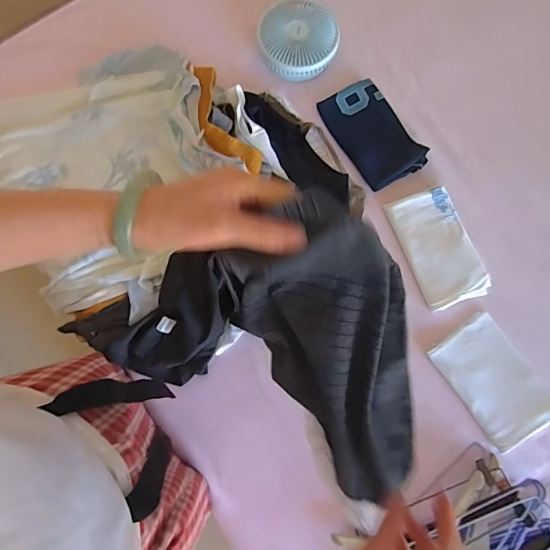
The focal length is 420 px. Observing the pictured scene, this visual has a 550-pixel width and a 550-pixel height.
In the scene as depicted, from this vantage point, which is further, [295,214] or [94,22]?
[94,22]

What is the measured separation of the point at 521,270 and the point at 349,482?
2.233 feet

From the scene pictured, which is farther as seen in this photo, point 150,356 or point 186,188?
point 150,356

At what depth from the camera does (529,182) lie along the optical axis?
91.7 cm

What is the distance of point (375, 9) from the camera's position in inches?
39.96

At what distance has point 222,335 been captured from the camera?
2.779 feet

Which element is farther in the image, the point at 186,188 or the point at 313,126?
the point at 313,126

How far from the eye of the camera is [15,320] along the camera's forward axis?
3.331 ft

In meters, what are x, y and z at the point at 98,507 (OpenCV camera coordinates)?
(-0.125, 0.165, 0.295)

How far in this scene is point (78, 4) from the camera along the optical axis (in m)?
0.991

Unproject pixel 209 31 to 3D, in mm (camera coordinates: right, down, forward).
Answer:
(-158, -582, 998)

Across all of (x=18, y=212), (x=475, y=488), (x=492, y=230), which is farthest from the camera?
(x=492, y=230)

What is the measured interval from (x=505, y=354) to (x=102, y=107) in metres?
1.017

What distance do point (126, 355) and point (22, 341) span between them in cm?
37.8

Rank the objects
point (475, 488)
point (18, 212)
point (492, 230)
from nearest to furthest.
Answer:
point (18, 212) → point (475, 488) → point (492, 230)

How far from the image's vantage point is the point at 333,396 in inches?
15.30

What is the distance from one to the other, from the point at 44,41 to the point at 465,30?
100.2 cm

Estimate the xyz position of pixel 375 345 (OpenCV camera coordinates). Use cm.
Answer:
(9.2, 6.5, 38.4)

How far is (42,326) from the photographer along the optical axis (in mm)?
1034

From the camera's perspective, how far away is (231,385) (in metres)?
0.843

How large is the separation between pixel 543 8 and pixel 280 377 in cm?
114.1

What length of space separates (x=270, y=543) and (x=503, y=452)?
0.482m

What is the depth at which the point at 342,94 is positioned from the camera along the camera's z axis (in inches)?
37.28
